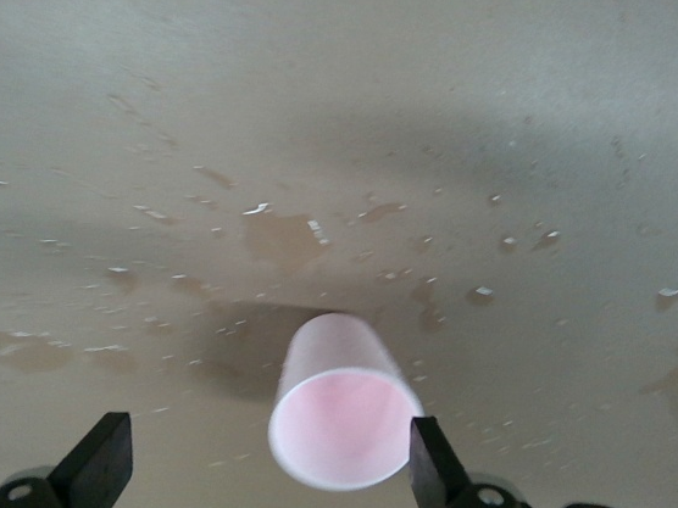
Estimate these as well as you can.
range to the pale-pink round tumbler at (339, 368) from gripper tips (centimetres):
7.3
